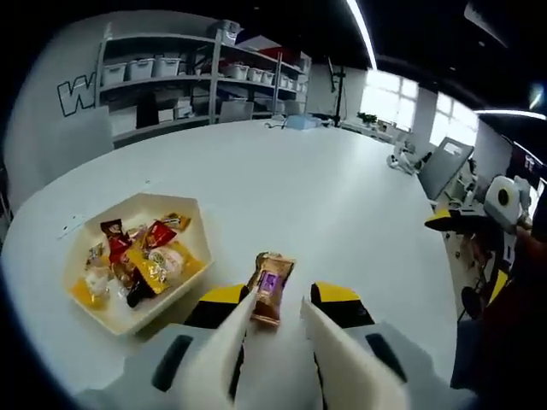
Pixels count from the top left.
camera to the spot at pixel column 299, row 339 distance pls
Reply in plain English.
12.1 cm or so.
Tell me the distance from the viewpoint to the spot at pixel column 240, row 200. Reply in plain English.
Somewhere near 29.6 cm.
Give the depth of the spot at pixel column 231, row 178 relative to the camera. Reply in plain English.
Maybe 36.3 cm.
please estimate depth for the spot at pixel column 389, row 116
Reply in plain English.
Around 389.5 cm.
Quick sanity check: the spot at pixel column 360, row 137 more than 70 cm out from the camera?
Yes
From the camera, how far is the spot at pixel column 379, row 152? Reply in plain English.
It's about 81.6 cm away.
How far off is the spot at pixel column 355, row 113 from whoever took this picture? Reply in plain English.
It's about 432.9 cm away.
